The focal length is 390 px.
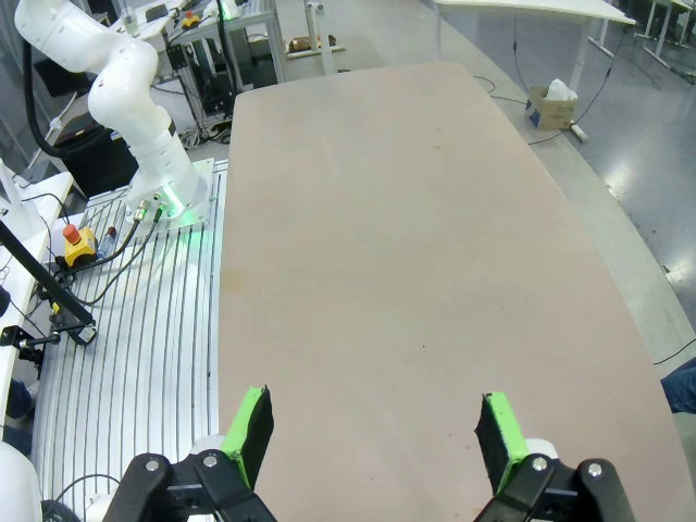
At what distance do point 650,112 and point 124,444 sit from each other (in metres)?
3.879

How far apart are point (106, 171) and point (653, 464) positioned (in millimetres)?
2689

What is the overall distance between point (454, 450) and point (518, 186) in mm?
465

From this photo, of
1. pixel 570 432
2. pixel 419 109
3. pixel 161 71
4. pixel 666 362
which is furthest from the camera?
pixel 161 71

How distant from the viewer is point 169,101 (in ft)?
7.690

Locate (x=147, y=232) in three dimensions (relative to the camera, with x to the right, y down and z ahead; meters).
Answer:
(-0.483, -0.107, 0.842)

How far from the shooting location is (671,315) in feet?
4.475

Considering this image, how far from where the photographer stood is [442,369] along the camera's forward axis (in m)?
0.466

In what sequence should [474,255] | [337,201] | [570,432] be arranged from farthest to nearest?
[337,201], [474,255], [570,432]

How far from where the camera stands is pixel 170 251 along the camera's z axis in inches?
31.93

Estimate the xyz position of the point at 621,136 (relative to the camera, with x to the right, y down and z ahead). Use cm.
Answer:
(195.6, -100.2, 214.0)

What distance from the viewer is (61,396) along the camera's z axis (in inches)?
24.70

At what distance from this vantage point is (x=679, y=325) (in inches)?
52.46

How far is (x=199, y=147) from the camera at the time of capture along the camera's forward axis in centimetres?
241.2

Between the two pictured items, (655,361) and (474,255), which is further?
(655,361)

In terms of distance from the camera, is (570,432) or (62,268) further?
(62,268)

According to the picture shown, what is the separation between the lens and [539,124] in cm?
216.9

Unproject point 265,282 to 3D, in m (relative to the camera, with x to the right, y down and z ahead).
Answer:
(-0.122, 0.008, 0.567)

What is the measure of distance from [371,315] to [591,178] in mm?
2059

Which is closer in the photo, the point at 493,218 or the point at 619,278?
the point at 493,218

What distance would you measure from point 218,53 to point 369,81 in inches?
91.45

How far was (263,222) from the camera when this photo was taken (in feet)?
2.089

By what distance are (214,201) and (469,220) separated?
60.5 centimetres
